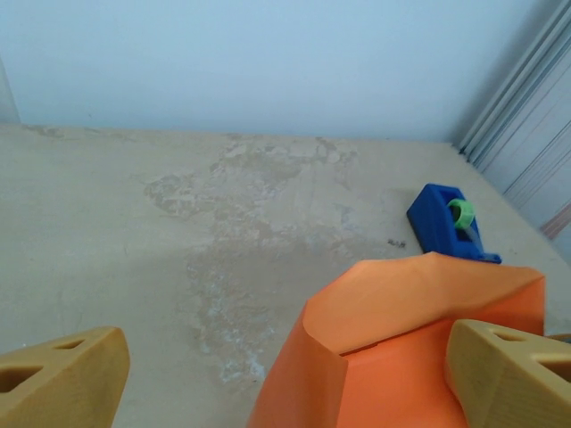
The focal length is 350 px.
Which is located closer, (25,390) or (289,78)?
(25,390)

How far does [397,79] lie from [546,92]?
0.959ft

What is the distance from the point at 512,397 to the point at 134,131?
57.4 centimetres

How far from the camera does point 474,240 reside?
17.94 inches

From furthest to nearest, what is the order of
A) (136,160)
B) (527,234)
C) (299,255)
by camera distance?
1. (527,234)
2. (136,160)
3. (299,255)

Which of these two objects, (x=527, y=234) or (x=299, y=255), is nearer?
(x=299, y=255)

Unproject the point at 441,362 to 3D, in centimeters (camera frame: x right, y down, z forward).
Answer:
(9.0, 8.5, 19.5)

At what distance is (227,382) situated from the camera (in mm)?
315

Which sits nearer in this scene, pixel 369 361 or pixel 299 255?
pixel 369 361

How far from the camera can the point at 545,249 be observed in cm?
59.4

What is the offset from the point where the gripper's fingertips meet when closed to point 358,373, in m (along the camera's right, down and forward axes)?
(0.040, 0.052, 0.091)

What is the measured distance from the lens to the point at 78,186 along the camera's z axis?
0.435m

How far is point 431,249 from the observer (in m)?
0.494

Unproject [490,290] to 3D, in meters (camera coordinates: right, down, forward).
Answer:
(0.120, 0.045, 0.199)

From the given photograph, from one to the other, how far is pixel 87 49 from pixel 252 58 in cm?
24.8

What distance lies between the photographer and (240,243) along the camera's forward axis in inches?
17.14

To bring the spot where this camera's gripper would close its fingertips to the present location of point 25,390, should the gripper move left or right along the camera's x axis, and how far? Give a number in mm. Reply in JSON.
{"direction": "left", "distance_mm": 47}

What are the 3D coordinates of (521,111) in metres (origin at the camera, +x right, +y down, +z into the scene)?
(0.507, -0.213, 0.728)

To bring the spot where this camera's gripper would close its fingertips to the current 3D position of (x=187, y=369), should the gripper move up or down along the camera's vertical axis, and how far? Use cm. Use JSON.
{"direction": "down", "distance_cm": 10.9}

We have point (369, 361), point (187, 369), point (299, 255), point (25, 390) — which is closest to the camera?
point (25, 390)

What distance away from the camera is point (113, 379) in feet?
0.289

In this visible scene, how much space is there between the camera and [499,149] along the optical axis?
0.776 meters

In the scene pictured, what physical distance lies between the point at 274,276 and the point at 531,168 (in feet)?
2.072

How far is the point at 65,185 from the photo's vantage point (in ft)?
1.415

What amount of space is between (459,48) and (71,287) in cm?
78.6

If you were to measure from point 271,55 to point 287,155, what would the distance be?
172 millimetres

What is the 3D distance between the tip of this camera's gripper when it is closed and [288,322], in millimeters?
293
